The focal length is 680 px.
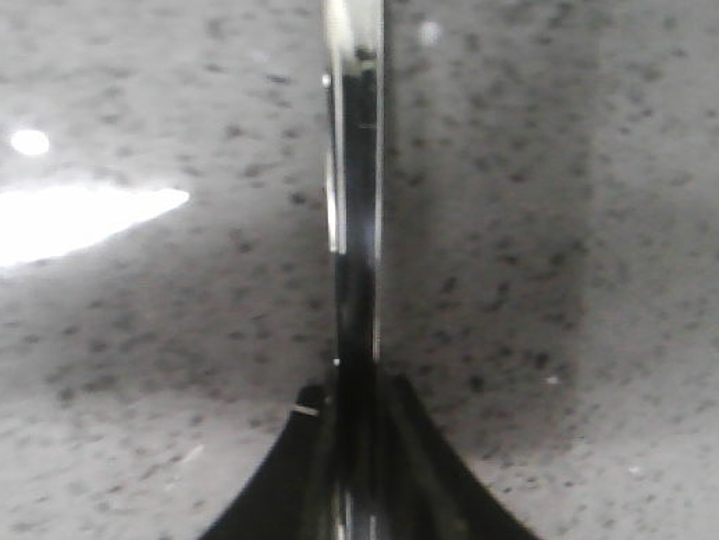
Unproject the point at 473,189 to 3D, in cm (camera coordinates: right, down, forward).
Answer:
(1.9, -1.3, 11.5)

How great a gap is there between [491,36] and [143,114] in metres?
0.055

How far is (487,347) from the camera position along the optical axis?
126 mm

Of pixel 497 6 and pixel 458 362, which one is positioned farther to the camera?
pixel 458 362

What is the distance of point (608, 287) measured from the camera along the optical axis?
0.410 feet

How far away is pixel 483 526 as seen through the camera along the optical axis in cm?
7.4

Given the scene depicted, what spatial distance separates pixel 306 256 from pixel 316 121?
0.89 inches

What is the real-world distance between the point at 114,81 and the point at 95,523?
0.265 ft

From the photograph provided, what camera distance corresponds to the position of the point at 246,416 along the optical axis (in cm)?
12.5

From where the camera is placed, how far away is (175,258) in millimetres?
113

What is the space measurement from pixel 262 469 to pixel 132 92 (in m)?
0.059

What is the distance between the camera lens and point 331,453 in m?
0.094

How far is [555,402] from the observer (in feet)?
0.433

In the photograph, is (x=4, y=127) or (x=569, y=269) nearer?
(x=4, y=127)

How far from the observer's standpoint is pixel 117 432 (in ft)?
0.402

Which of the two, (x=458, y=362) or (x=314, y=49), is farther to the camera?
(x=458, y=362)

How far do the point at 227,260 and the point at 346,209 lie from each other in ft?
0.071

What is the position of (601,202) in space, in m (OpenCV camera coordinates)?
(0.042, -0.012, 0.119)

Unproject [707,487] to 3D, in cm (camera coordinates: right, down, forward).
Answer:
(7.1, 4.4, 14.4)

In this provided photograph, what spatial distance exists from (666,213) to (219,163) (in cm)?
7.8

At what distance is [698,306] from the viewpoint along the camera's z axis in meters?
0.129
